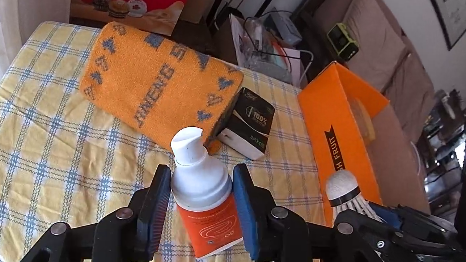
What's the actual width across the orange towel?
A) 0.14 metres
B) 0.08 metres
B
Distance, the cardboard box seen at [384, 167] to the shuttlecock seen at [342, 188]?
A) 0.17 metres
B) 0.37 metres
B
The shuttlecock or the orange towel, which one's closer?
A) the shuttlecock
B) the orange towel
A
